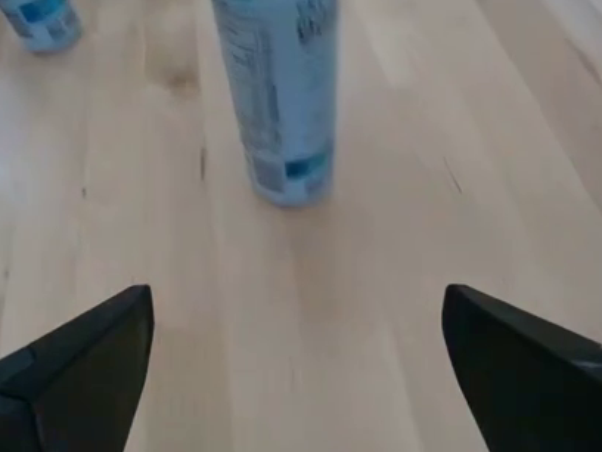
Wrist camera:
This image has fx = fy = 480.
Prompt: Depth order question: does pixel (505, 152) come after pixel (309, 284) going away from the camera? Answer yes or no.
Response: yes

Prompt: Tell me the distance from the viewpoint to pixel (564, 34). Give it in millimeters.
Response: 389 mm

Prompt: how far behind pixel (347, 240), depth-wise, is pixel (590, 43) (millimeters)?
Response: 78 mm

